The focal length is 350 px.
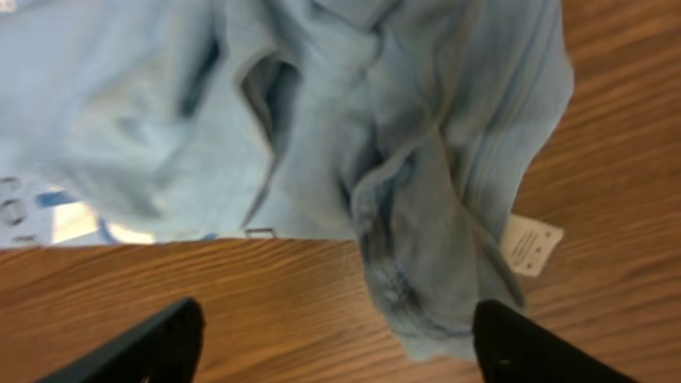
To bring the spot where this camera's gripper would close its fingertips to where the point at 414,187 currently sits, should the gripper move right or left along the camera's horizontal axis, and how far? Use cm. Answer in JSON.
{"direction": "right", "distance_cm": 3.0}

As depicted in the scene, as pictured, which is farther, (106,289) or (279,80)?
(106,289)

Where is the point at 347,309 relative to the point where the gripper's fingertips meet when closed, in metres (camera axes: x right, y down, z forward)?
(0.006, 0.029, 0.090)

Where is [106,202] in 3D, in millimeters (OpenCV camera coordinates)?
(-109, 6, 162)

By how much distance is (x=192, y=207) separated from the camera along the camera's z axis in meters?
0.157

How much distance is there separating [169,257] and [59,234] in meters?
0.065

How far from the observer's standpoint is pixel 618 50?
0.122 metres

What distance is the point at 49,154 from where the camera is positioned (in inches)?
6.47

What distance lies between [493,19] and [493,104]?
0.096ft

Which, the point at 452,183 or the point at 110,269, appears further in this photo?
the point at 110,269

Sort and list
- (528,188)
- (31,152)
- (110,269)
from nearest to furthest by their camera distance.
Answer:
(528,188)
(31,152)
(110,269)

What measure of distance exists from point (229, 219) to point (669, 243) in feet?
0.623

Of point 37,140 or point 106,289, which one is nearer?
point 37,140

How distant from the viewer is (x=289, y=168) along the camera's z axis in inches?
5.72

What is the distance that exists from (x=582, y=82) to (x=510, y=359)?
10.7 centimetres

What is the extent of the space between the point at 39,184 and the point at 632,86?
0.267 m

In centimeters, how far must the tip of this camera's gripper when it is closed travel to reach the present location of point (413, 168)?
6.6

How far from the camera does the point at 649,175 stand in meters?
0.135

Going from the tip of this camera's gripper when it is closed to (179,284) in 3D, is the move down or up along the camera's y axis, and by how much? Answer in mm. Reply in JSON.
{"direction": "down", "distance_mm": 20}

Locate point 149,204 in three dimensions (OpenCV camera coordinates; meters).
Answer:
(-0.087, 0.007, 0.159)

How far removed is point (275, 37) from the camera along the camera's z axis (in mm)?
128

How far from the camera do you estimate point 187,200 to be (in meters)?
0.156

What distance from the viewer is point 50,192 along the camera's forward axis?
17.4cm

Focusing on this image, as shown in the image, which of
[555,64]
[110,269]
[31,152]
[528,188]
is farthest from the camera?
[110,269]

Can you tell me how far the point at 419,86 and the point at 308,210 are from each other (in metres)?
0.068

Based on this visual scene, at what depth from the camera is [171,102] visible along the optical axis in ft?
0.469

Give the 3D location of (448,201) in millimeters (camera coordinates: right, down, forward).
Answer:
(44, 5, 136)
